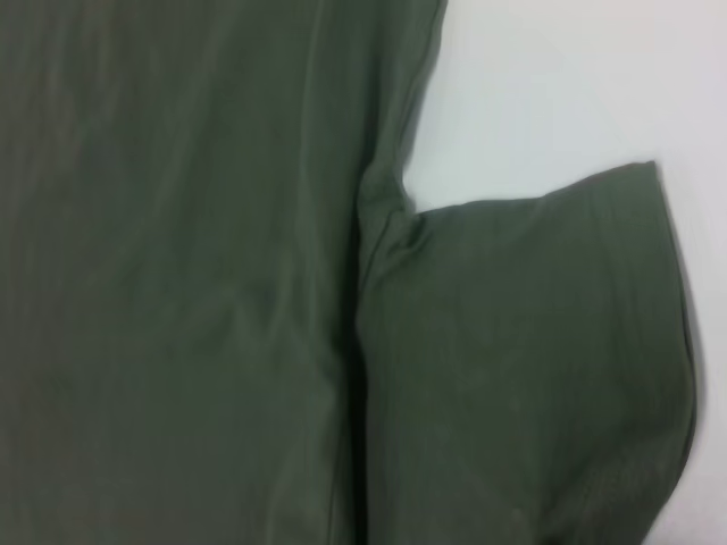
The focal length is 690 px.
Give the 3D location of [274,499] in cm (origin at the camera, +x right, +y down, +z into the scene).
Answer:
(-3.4, 8.1, 24.8)

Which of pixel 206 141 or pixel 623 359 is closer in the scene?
pixel 623 359

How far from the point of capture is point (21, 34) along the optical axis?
0.39 m

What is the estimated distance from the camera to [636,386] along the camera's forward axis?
0.667ft

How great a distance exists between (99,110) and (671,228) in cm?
26.7

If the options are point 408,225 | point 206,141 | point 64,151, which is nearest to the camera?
point 408,225

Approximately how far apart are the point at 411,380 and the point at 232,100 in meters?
0.15

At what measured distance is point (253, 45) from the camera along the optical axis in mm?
301

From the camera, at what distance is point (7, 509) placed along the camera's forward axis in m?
0.31

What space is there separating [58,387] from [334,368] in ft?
0.49

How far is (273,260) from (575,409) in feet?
0.41

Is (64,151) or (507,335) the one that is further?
(64,151)

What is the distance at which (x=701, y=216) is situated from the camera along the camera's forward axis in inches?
8.14

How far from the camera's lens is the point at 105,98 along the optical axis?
34.0 centimetres

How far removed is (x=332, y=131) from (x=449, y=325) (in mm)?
87

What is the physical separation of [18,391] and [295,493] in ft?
0.54

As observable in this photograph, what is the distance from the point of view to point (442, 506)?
0.23 m

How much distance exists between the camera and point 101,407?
0.30 meters

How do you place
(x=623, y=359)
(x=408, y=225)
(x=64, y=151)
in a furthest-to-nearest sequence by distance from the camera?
(x=64, y=151)
(x=408, y=225)
(x=623, y=359)

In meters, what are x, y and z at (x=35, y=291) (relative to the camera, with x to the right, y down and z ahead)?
(-0.162, 0.008, 0.337)

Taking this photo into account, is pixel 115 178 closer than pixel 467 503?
No

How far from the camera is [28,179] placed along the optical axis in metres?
0.36

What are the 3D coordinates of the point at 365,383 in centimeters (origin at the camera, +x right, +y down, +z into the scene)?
(-0.2, 3.9, 24.4)
